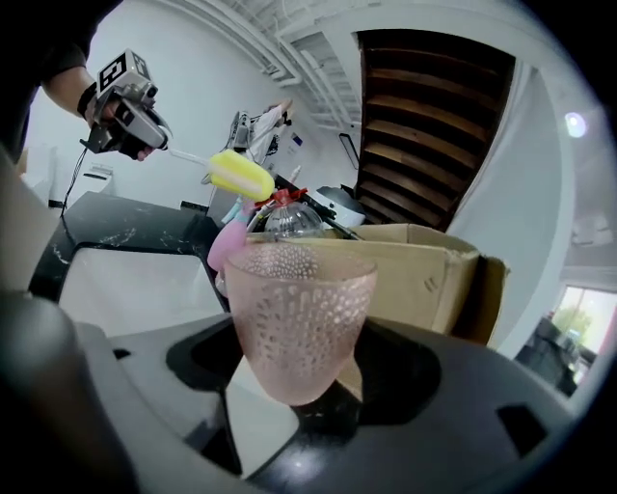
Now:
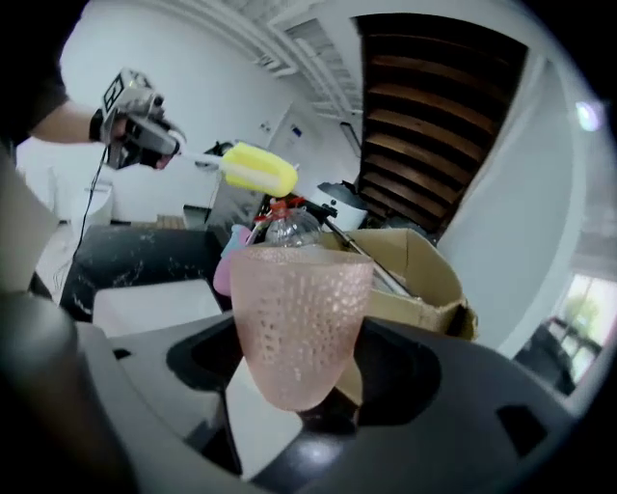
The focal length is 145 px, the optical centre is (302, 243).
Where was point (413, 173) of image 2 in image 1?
[409, 181]
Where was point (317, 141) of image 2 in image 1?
[317, 151]
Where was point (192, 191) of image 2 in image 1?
[189, 186]
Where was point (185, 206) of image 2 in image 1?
[183, 203]
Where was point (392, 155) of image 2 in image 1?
[389, 165]
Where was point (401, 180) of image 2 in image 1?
[398, 189]
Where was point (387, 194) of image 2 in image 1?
[383, 203]
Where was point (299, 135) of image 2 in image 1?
[299, 144]
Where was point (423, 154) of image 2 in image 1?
[419, 164]
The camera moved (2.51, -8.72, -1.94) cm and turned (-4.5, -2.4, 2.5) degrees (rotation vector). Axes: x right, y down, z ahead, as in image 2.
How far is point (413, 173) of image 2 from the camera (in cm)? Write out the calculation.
Same point in image 1: (409, 181)
Lens distortion: too large to triangulate
Depth by eye ≈ 128.2 cm
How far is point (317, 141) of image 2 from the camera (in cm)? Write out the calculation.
Same point in image 1: (317, 151)
Lens distortion: too large to triangulate
Depth by eye ≈ 247.5 cm
